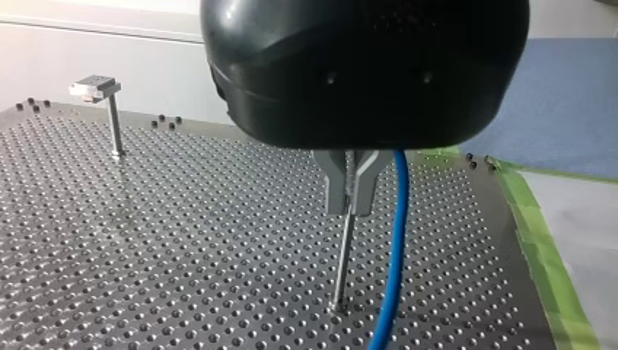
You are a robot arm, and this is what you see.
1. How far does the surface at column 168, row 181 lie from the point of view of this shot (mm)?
approximately 591 millimeters
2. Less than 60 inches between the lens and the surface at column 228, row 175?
yes
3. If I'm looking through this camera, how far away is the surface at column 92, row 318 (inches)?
approximately 15.0 inches
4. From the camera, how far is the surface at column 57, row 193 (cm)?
approximately 54.5 centimeters
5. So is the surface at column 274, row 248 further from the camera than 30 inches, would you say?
no
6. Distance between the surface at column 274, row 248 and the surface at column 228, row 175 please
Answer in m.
approximately 0.175 meters
